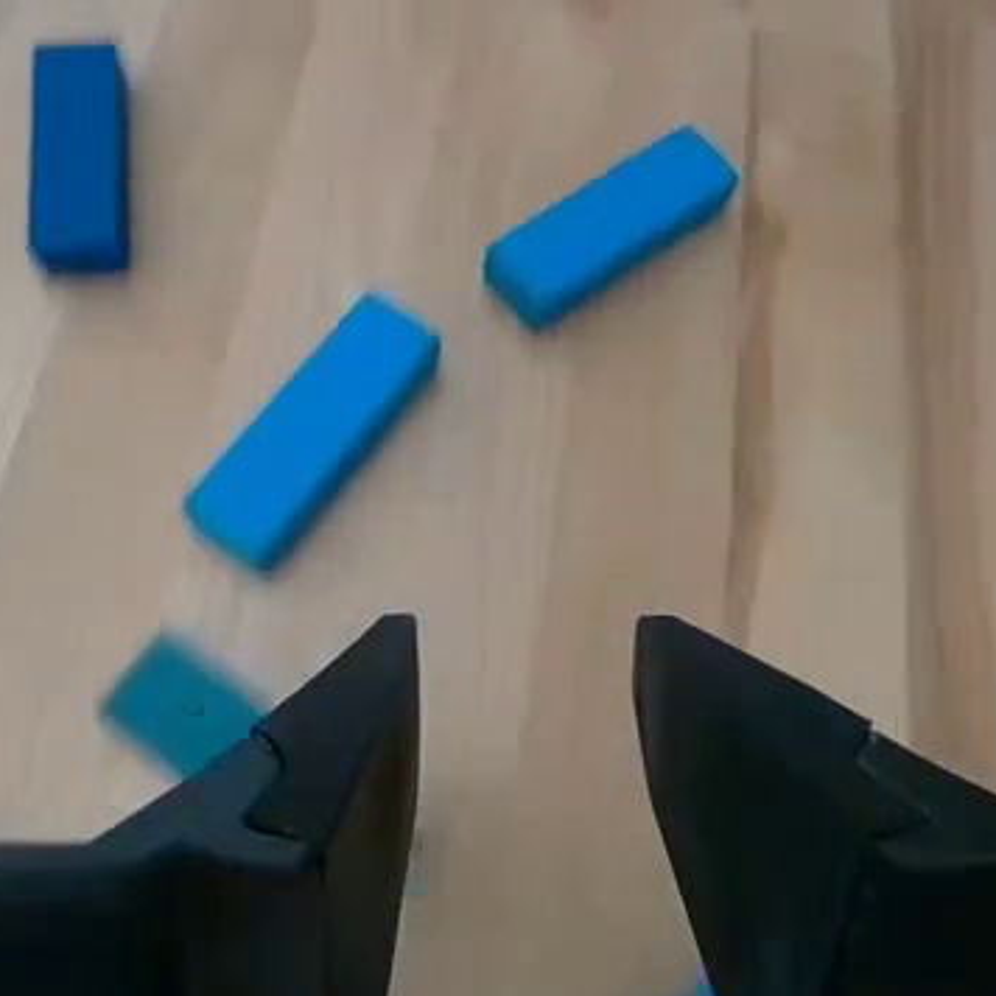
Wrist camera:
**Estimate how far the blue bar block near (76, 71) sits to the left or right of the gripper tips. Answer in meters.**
For the blue bar block near (76, 71): 0.113 m to the left.

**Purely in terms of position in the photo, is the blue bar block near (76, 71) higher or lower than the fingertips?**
The blue bar block near (76, 71) is higher in the photo.

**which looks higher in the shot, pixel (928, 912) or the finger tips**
In the shot, the finger tips appear higher than pixel (928, 912).

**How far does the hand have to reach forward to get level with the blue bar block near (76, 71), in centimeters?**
Estimated 18.9 cm.

